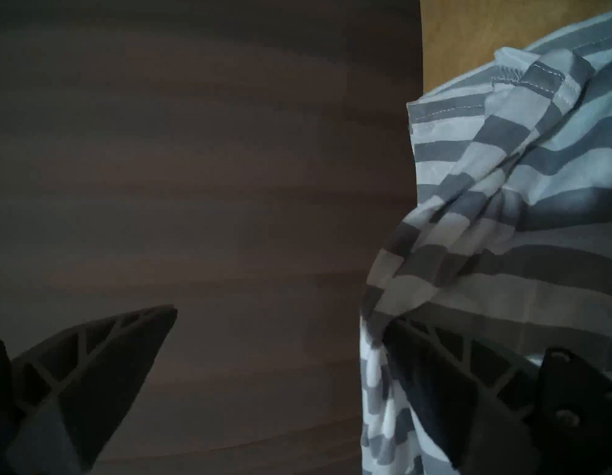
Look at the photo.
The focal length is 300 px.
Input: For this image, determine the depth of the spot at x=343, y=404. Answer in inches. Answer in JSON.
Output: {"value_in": 36.5}
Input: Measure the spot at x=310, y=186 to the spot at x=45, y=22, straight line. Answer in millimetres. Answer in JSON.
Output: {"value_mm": 689}
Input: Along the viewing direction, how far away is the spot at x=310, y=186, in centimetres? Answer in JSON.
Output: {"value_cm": 76.2}
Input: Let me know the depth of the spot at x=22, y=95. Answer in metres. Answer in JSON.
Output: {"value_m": 0.439}
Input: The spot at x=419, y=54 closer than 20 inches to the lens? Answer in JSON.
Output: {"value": false}
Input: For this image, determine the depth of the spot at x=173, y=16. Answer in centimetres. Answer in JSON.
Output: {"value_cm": 54.3}
